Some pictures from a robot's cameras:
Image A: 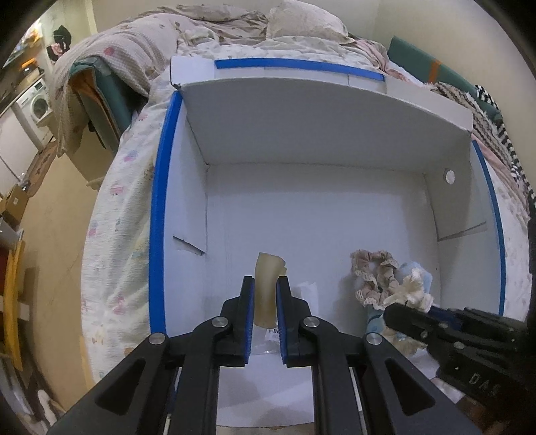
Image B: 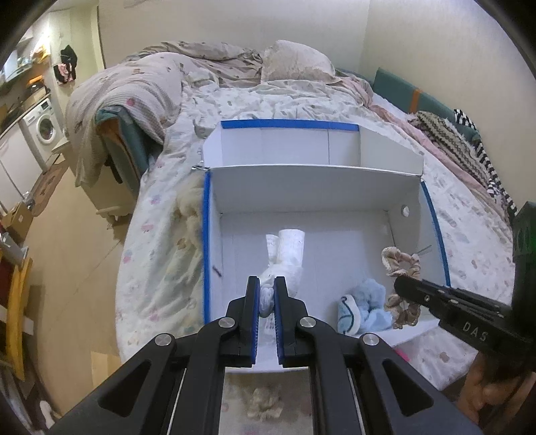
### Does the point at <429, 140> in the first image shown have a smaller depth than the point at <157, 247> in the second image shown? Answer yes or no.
yes

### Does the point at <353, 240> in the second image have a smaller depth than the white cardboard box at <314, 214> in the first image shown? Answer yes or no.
no

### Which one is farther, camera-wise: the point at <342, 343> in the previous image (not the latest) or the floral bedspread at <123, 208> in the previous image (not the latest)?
the floral bedspread at <123, 208> in the previous image (not the latest)

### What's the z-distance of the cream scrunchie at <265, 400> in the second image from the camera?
around 20.3 centimetres

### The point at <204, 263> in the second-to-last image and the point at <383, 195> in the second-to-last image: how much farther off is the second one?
around 3.2 centimetres

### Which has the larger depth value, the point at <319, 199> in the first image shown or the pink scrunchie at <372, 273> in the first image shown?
the point at <319, 199> in the first image shown

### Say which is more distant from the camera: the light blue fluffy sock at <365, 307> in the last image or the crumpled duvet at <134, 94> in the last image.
the crumpled duvet

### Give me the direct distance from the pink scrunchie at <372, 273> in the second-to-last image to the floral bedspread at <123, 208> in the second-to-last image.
around 32.0 centimetres

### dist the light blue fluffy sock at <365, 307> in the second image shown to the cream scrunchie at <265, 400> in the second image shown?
around 20.2 centimetres

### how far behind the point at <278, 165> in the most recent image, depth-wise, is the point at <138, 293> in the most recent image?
around 5.1 centimetres

